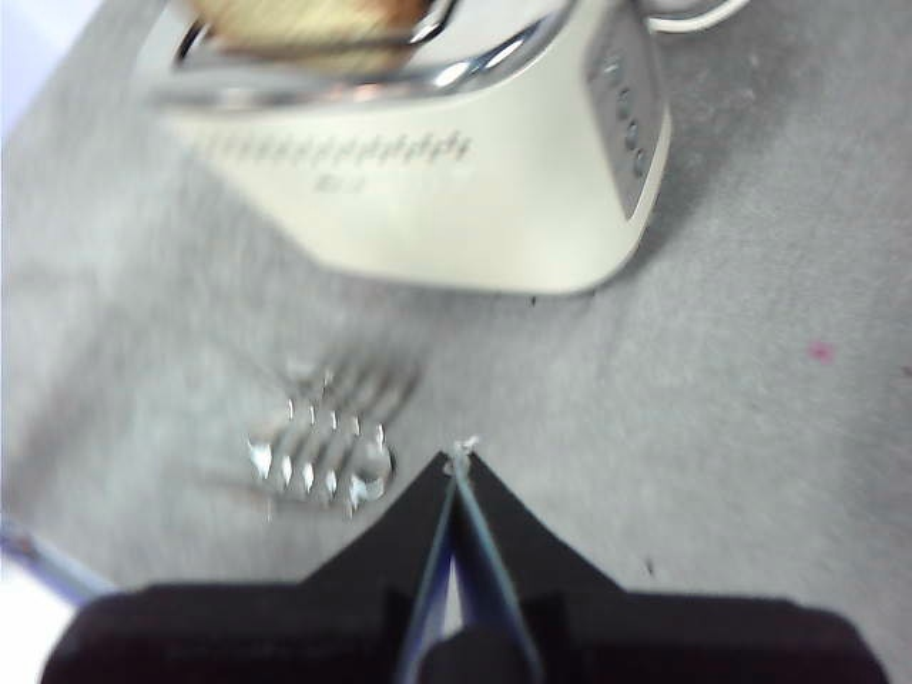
Q1. Quick sanity check: is the toaster seen at (x=472, y=200) closer than 100 mm to the end effector tips? Answer in JSON.
A1. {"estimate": false}

Q2. Please say whether the rack seen at (x=324, y=442) lies to the right of the robot's hand. Answer in JSON.
A2. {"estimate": false}

Q3. The rack seen at (x=324, y=442): how far in front of the fingers, along the direction the hand points? Give it in millimeters. Answer in JSON.
A3. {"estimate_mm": 246}

